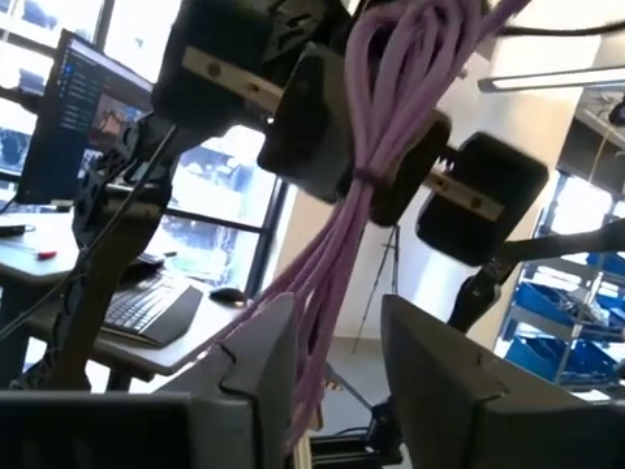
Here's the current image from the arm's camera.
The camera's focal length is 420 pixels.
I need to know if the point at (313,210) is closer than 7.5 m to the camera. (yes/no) yes
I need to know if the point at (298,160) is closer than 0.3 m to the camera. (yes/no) yes
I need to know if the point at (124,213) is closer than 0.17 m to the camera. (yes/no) no
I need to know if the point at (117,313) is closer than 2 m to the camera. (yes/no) yes
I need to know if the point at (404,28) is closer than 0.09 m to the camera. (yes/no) no
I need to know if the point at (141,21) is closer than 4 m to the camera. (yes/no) yes
